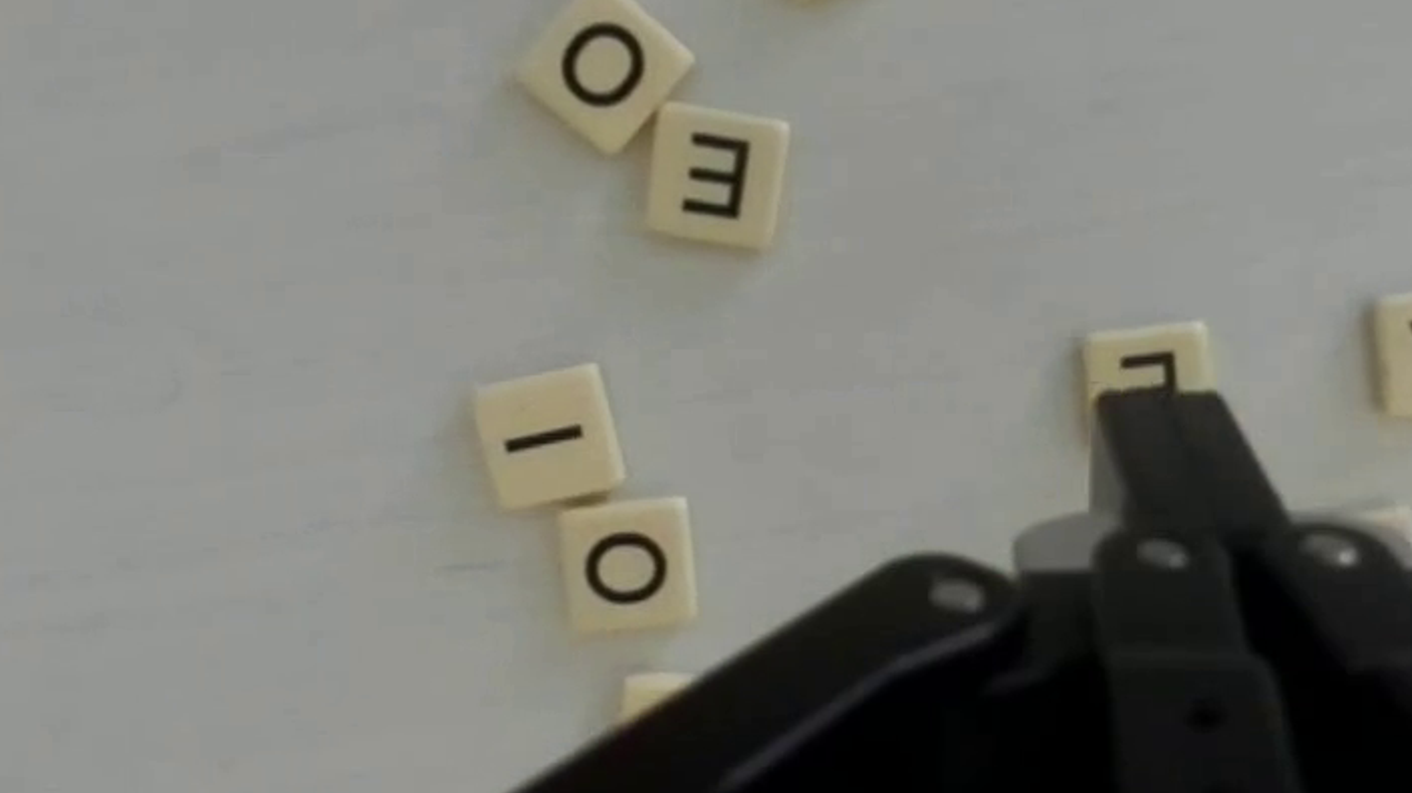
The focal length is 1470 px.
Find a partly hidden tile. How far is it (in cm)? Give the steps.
Location: (1149, 340)
Edge pixels: (1079, 375), (1210, 353)
Span in pixels = √((1210 − 1079)² + (375 − 353)²) = 133 px
Physical span ≈ 2.0 cm
Depth = focal length × physical span ÷ span in pixels = 1470 × 2.0 ÷ 133 = 22.1 cm
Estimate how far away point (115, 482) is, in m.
0.211
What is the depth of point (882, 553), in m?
0.223
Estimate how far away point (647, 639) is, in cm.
22.1
